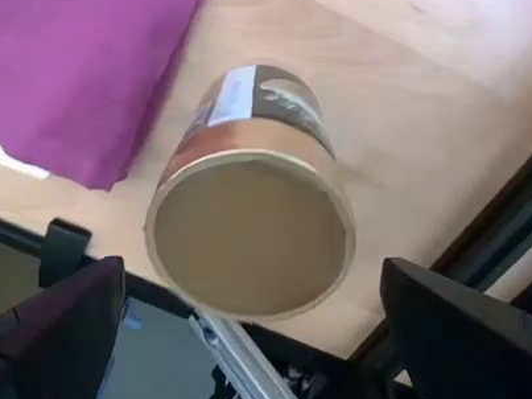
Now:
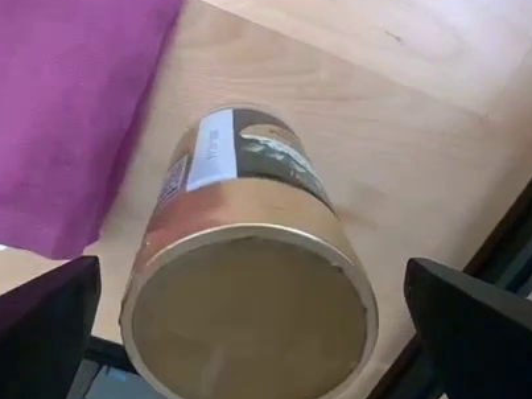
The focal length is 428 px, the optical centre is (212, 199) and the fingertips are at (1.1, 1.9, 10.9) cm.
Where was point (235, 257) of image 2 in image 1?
[242, 178]
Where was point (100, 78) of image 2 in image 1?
[143, 27]
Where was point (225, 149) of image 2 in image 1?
[244, 96]
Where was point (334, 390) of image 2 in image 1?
[313, 301]
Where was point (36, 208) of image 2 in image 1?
[76, 142]
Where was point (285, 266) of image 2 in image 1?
[282, 189]
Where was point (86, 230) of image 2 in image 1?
[118, 166]
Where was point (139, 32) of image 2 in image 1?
out of view
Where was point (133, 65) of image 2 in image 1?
[172, 17]
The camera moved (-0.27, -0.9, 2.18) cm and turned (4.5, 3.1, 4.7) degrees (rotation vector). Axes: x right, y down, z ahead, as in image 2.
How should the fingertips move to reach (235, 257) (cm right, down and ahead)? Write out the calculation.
Same point in image 1: (242, 178)
Lens distortion: small
With the camera's turn undone = (242, 178) rotated by (-4.5, -3.1, -4.7) degrees = (218, 210)
Disparity in y = 210 - 257 = -47 px
Pixels from centre = 210 - 199 = 11 px
Depth = (focal length * move down - pixels from centre * move ahead) / disparity = (428 * (-0.9) - 11 * 2.18) / (-47) = (-385.2 - 23.98) / (-47) = -409.18 / (-47) = 8.7 cm
Right of the camera = (x - centre x) * depth / focal length = (235 - 212) * 8.7 / 428 = 0.5 cm
Down from the camera = (y - centre y) * depth / focal length = (257 - 199) * 8.7 / 428 = 1.2 cm
From the fingertips = (right, down, depth) - fingertips = (0.5, 1.2, 8.7) - (1.1, 1.9, 10.9) = (-0.6, -0.7, -2.2) cm
Would the fingertips close on that exact spot? maybe
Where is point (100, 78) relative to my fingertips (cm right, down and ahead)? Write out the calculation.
Same point in image 1: (143, 27)
Lens distortion: small
With the camera's turn undone = (143, 27) rotated by (-4.5, -3.1, -4.7) degrees = (109, 70)
Disparity in x = 109 - 100 = 9 px, too small to triangulate
Depth by eye: about 15.7 cm
Right of the camera = (x - centre x) * depth / focal length = (100 - 212) * 15.7 / 428 = -4.1 cm
Down from the camera = (y - centre y) * depth / focal length = (78 - 199) * 15.7 / 428 = -4.4 cm
From the fingertips = (right, down, depth) - fingertips = (-4.1, -4.4, 15.7) - (1.1, 1.9, 10.9) = (-5.2, -6.3, 4.8) cm
Would the fingertips close on that exact spot? no
